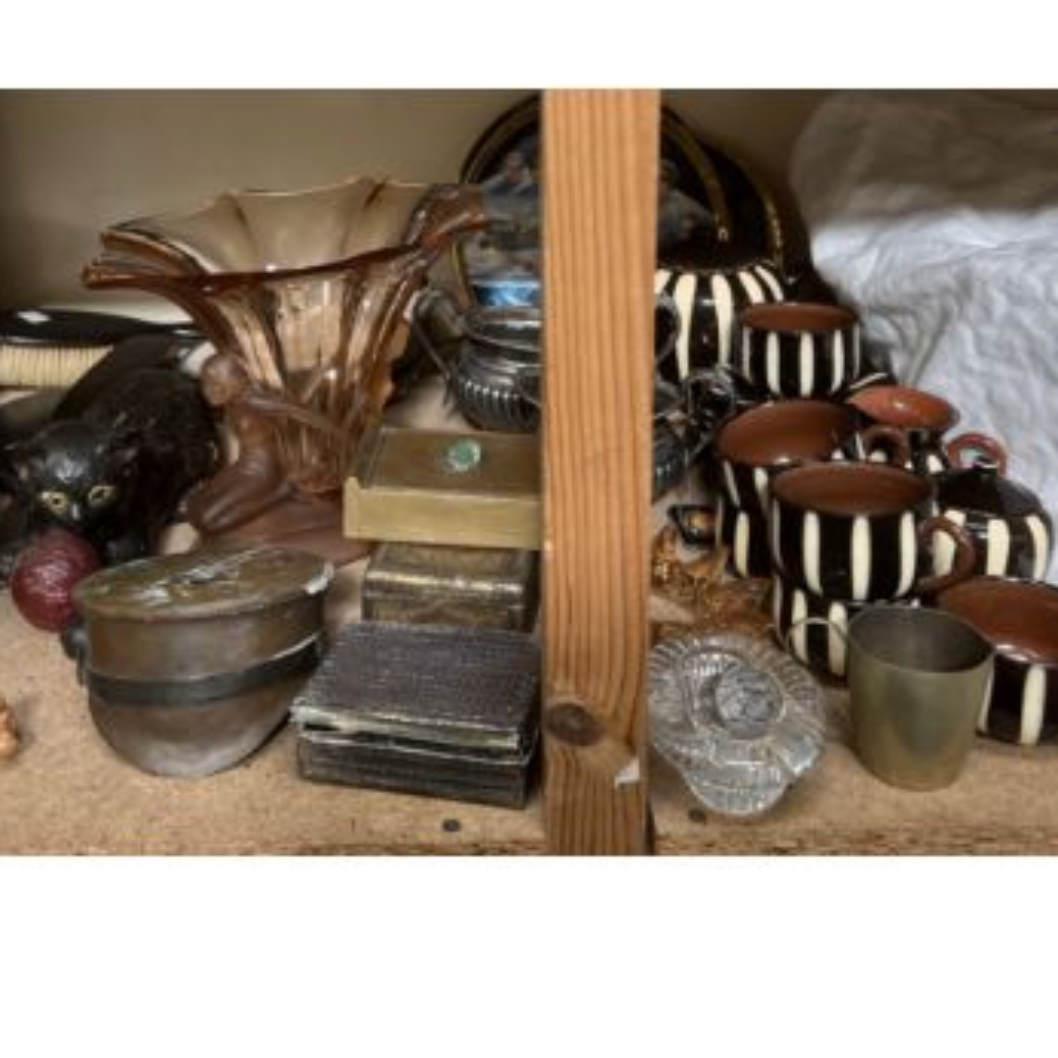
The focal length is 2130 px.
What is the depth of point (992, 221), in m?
1.258
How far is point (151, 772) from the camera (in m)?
1.023
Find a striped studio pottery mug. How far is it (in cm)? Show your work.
Location: (860, 530)
Edge pixels: (769, 512), (973, 558)
Size in the image = sqrt((973 - 769)^2 + (558 - 512)^2) = 209 px
Physical size ≈ 10.5 cm
Depth = focal length * physical size / size in the image = 2130 * 10.5 / 209 = 107.0 cm
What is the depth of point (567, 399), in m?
0.895
